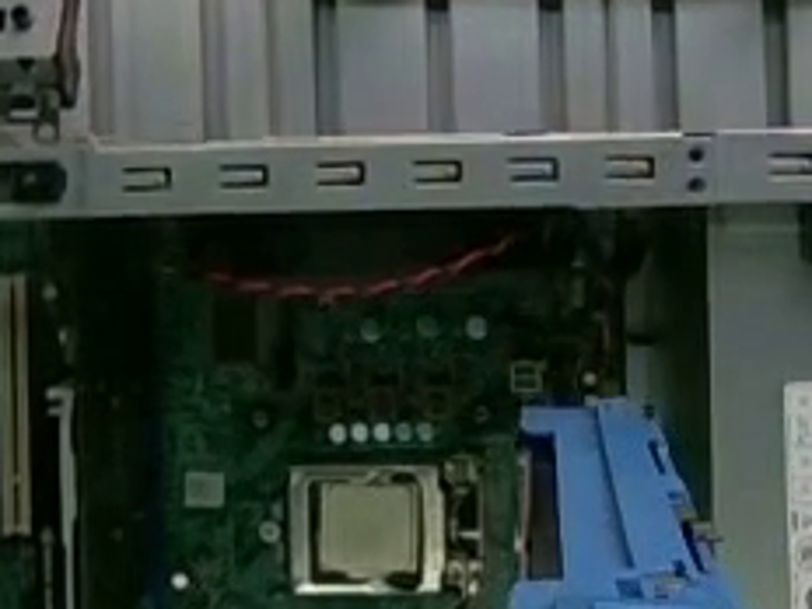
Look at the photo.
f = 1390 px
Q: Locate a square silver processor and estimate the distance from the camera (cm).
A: (369,530), 46.3 centimeters
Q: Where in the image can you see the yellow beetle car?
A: I can't find the yellow beetle car in this picture.
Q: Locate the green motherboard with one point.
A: (264,425)
